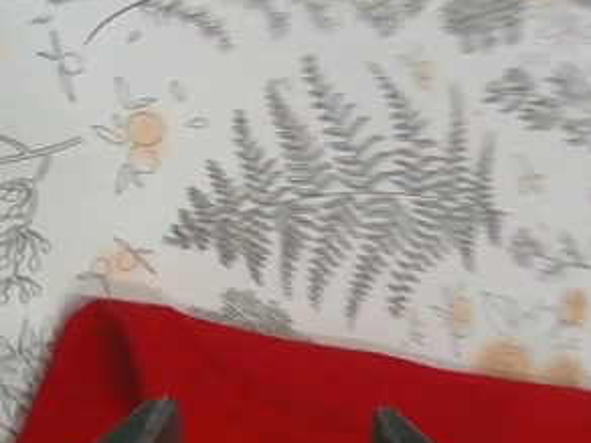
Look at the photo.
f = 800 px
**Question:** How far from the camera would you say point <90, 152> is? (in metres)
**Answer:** 0.254

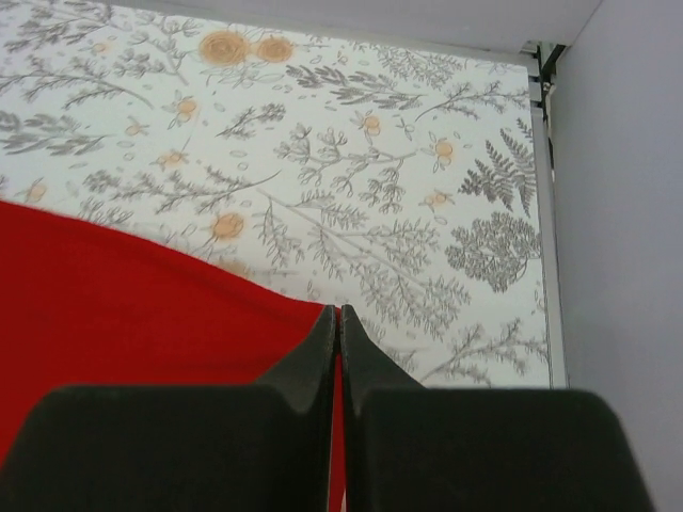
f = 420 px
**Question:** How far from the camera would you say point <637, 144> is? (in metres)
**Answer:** 0.261

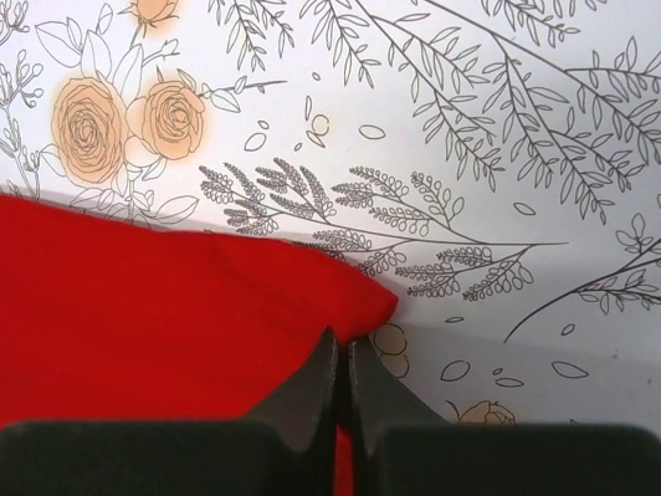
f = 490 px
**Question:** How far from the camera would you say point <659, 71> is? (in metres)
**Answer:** 0.110

